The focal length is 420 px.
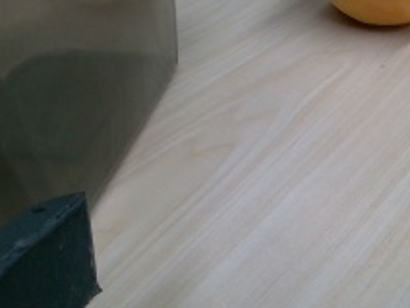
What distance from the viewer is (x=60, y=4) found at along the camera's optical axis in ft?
0.549

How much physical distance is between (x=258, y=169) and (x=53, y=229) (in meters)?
0.156

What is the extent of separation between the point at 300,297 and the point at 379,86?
168mm

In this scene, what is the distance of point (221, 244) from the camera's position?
0.617 ft

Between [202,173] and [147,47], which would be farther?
[147,47]

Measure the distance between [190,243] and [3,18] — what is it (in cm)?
11.2

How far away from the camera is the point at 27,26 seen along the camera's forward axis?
0.152 meters

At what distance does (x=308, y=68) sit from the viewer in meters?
0.295

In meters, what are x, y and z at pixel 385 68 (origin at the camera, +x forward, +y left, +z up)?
(0.285, -0.127, 0.060)

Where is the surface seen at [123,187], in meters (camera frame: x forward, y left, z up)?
(0.224, 0.042, -0.017)

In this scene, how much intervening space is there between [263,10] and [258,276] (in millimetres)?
273

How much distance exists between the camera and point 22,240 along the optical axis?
0.233 feet

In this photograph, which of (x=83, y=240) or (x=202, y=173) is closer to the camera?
(x=83, y=240)

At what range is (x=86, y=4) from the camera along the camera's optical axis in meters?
0.184

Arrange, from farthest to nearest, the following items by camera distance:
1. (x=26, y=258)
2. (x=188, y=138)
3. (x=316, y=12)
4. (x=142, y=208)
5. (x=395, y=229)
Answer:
(x=316, y=12) > (x=188, y=138) > (x=142, y=208) > (x=395, y=229) > (x=26, y=258)

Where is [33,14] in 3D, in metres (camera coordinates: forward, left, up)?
(0.154, 0.058, 0.047)

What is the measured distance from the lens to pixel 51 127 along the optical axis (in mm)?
173

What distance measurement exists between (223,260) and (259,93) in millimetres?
132

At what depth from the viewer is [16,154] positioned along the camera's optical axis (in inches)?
6.11

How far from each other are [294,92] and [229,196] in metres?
0.101

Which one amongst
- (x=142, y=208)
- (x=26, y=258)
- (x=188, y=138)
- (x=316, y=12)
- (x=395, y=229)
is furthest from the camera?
(x=316, y=12)

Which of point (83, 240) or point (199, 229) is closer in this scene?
point (83, 240)

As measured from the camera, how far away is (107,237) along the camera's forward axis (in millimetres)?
200
